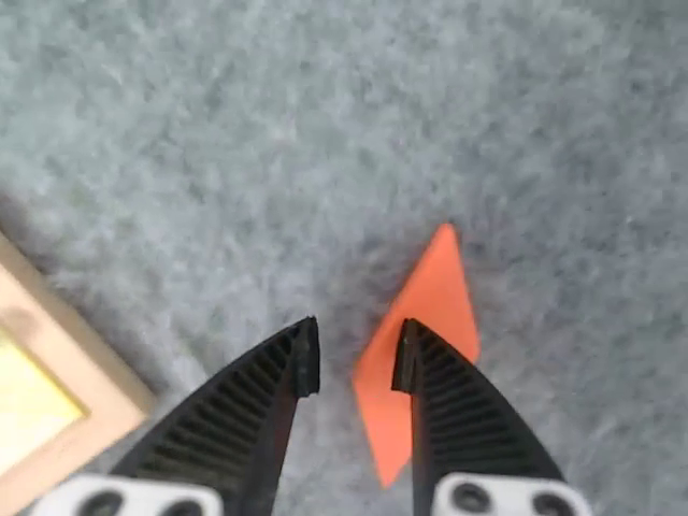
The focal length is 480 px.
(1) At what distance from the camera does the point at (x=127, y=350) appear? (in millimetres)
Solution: 127 millimetres.
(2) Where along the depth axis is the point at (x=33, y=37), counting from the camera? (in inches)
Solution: 4.3 inches.
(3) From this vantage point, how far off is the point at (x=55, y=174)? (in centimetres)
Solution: 11.6 centimetres.
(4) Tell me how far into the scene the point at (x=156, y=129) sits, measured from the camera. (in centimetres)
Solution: 11.5 centimetres.
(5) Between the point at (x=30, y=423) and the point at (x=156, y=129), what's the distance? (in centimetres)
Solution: 8.2 centimetres.
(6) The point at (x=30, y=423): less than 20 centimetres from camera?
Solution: Yes.
